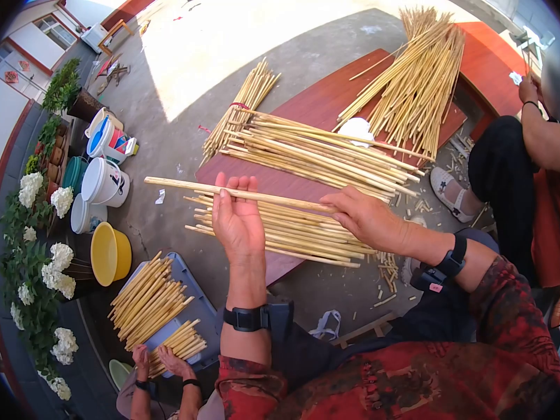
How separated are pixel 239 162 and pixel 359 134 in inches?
14.77

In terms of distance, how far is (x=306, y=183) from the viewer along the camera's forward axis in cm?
59.2

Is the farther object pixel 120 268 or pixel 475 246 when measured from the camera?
pixel 120 268

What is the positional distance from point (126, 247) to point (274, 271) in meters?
0.906

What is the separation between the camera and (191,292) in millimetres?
801

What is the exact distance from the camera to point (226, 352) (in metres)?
0.269

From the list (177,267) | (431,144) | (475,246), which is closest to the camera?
(475,246)

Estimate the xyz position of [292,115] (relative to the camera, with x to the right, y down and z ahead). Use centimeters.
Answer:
(4.0, -30.7, 65.8)

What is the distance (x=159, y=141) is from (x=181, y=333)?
3.393 feet

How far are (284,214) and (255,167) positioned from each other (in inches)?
7.18

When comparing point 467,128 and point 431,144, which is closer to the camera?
point 431,144

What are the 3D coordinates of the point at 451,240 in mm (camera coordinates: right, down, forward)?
(249, 46, 237)

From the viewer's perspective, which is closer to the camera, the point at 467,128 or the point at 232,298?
the point at 232,298

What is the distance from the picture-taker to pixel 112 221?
1093mm

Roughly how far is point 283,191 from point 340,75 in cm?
47.0

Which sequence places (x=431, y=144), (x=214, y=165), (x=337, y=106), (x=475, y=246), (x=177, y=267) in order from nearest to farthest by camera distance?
(x=475, y=246), (x=431, y=144), (x=337, y=106), (x=214, y=165), (x=177, y=267)

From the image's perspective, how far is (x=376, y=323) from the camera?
60.2 centimetres

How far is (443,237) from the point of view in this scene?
0.249 m

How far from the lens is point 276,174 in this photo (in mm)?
625

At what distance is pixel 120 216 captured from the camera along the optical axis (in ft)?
3.546

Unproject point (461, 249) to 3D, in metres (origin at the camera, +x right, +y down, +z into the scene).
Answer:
(0.256, 0.056, 0.221)

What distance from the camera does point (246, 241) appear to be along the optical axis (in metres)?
0.297

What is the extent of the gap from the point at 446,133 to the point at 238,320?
749 millimetres
